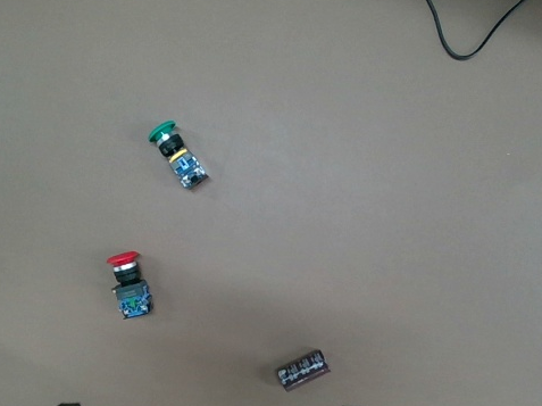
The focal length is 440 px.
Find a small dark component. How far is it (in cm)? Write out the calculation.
Position in the image: (308, 366)
Opposite edges: (280, 380), (324, 360)
Size in pixels = sqrt((324 - 280)^2 + (380 - 360)^2) = 48 px
Physical size ≈ 6.1 cm
Distance = focal length * physical size / size in pixels = 440 * 6.1 / 48 = 55.9 cm
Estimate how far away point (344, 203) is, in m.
0.546
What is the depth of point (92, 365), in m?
0.575
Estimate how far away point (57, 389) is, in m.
0.579
